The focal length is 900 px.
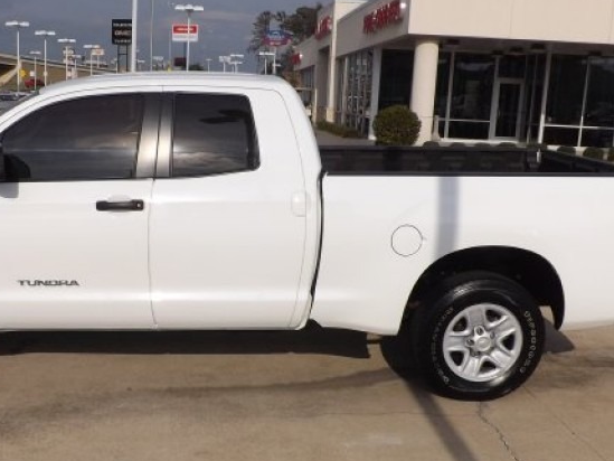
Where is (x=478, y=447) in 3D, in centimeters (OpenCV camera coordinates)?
(94, 120, 506)

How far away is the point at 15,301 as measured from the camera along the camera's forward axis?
521 centimetres

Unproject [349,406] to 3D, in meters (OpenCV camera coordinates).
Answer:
(0.26, 1.09, 5.56)

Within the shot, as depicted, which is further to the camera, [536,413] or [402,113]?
[402,113]

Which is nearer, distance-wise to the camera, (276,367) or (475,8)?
(276,367)

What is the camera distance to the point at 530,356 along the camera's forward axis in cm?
571

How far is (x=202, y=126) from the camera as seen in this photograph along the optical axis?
5.41 metres

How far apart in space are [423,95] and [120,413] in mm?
23954

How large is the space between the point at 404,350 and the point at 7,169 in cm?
322

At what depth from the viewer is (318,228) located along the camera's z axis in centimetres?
538

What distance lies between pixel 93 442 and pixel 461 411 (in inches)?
89.1

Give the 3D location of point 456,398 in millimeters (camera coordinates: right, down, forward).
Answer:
(935, 1061, 5748)

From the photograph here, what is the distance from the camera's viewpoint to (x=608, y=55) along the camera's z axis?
31206mm

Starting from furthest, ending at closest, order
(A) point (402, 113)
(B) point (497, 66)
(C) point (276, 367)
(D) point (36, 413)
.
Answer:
(B) point (497, 66) → (A) point (402, 113) → (C) point (276, 367) → (D) point (36, 413)

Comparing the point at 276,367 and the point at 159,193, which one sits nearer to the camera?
the point at 159,193

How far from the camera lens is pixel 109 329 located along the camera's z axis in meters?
5.38

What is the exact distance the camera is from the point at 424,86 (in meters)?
28.1

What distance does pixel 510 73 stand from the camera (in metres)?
32.0

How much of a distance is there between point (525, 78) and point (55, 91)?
2834 centimetres

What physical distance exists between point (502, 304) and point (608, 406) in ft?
3.30

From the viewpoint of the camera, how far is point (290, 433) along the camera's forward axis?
200 inches

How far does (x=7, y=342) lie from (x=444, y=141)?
82.3 ft

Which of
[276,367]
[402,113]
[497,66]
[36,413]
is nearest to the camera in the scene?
[36,413]
